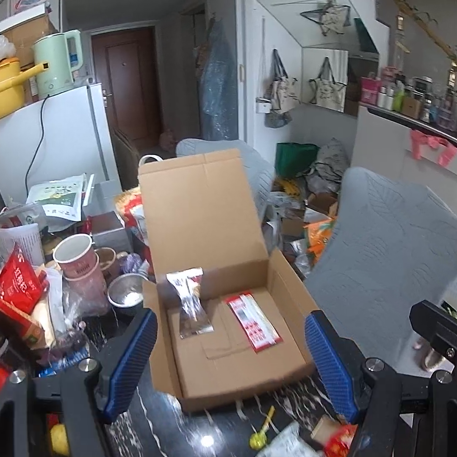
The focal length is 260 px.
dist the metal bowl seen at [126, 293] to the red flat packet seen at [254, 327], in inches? 11.4 in
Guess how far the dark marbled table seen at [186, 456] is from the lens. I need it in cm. 29.9 cm
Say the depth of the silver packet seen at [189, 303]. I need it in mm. 459 mm
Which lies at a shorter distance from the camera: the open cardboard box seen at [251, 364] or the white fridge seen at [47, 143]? The open cardboard box
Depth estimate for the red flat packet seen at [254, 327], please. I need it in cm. 48.0 cm
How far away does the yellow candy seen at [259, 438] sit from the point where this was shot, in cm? 30.6 cm
